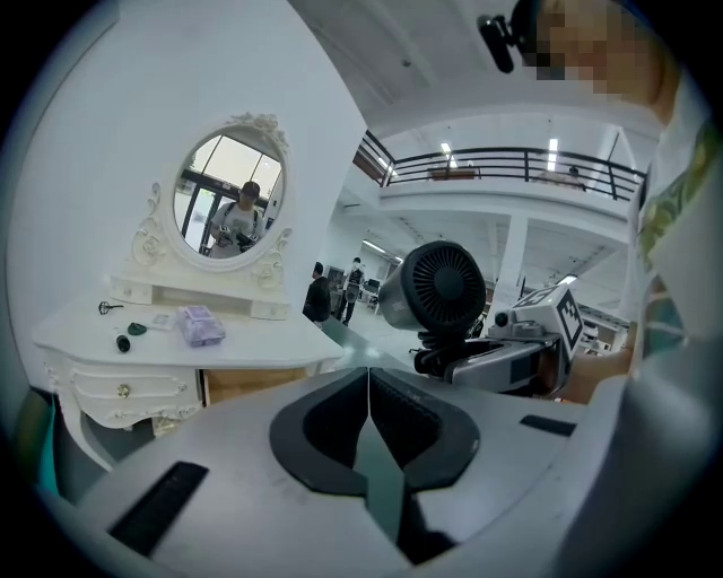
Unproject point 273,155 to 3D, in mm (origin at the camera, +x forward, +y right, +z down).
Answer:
(607, -413, -603)

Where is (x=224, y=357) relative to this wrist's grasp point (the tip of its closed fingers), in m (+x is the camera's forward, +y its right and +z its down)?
(0.239, -0.371, 0.128)

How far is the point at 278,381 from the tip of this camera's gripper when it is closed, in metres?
0.58

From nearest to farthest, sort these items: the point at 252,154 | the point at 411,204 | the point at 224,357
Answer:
the point at 224,357, the point at 252,154, the point at 411,204

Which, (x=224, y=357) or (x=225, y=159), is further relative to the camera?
(x=225, y=159)

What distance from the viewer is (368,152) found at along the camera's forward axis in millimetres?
2802

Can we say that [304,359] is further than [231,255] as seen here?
No

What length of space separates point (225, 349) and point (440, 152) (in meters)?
3.96

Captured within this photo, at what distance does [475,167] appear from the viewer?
7.476 ft

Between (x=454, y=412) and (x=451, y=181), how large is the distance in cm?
311.6

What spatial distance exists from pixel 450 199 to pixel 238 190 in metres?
2.73

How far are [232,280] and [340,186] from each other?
773mm

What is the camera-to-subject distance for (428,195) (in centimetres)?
254.4

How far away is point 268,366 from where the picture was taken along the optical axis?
418 mm

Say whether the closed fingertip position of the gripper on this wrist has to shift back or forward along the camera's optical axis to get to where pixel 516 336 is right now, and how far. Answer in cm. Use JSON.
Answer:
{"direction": "forward", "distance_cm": 3.5}

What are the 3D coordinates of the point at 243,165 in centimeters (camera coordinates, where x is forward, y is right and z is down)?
(54.9, -52.2, -52.7)

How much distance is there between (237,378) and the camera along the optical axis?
42.4 cm

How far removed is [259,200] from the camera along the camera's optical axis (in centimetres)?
64.9

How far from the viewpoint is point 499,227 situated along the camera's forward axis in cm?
238.9

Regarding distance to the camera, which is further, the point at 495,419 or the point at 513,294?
the point at 513,294

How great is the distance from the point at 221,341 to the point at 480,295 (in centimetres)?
59.9

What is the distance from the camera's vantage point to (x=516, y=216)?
1631mm

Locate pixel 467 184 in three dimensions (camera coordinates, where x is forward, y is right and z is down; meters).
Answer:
(2.099, 1.535, -1.542)

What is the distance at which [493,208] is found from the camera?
6.195ft

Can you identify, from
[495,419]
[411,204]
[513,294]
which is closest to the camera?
[495,419]

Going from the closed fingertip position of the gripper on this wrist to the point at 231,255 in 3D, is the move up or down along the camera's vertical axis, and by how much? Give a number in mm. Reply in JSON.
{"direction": "up", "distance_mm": 189}

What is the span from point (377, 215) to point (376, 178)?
754 mm
